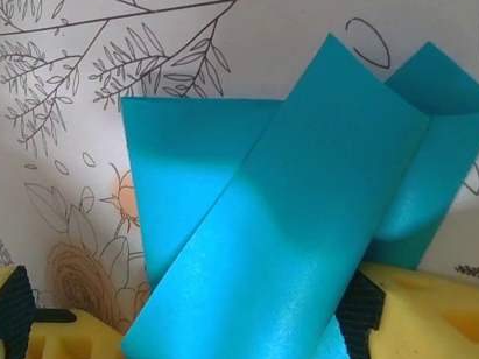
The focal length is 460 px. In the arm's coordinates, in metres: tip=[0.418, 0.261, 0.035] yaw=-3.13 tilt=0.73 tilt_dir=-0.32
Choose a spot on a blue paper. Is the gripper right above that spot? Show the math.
Blue paper: at (272, 223)
Going straight down, the gripper lands at: (212, 266)
Gap right in the image ≈ 0.013 m
Gap up in the image ≈ 0.014 m
Image right, in the arm's axes = (cos(yaw), sin(yaw)) = (cos(-3.13), sin(-3.13)) = (-1.000, -0.012)
Image up, in the arm's axes = (-sin(yaw), cos(yaw)) = (0.012, -1.000)
Move = gap right · image right + gap up · image up = 0.013 · (-1.000, -0.012) + 0.014 · (0.012, -1.000) = (-0.013, -0.014) m
Goal = tip + move = (0.418, 0.261) + (-0.013, -0.014) = (0.405, 0.247) m
Distance to move = √((-0.013)² + (-0.014)²) = 0.019 m
Lined up (within 0.02 m)? 0.019 < 0.02, so yes
